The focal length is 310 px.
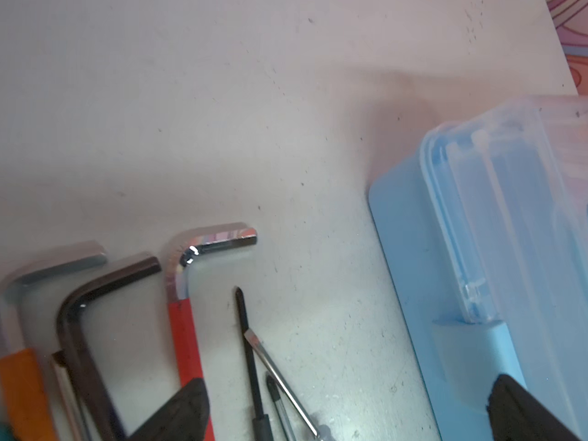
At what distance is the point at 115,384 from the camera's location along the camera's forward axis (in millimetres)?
159

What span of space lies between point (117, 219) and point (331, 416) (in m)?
0.161

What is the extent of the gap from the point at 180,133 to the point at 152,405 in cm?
13.6

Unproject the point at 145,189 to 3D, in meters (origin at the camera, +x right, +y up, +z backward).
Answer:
(-0.078, 0.016, -0.183)

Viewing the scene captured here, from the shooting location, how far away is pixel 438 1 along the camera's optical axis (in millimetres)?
351

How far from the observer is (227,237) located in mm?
189

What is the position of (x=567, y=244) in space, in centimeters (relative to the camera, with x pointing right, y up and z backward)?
(13.4, -1.1, -12.9)

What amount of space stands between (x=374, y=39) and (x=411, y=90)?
5.7 centimetres

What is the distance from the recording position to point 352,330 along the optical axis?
20.7 cm

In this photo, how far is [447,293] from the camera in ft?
0.576

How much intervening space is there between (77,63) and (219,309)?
0.144 metres

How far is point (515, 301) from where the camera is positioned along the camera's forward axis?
5.68 inches

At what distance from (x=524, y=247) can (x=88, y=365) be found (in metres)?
0.214

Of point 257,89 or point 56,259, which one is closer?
point 56,259

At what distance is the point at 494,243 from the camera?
0.494 ft

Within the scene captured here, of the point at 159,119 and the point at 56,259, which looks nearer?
the point at 56,259

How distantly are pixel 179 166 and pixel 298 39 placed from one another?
13.8 centimetres

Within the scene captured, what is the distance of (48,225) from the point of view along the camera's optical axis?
6.48 inches

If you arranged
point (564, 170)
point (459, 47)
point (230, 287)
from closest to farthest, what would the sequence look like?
point (564, 170)
point (230, 287)
point (459, 47)

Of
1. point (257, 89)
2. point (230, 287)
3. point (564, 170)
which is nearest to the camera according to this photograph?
point (564, 170)

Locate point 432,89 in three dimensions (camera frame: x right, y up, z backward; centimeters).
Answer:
(14.7, 13.0, -30.5)

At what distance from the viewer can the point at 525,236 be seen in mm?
140
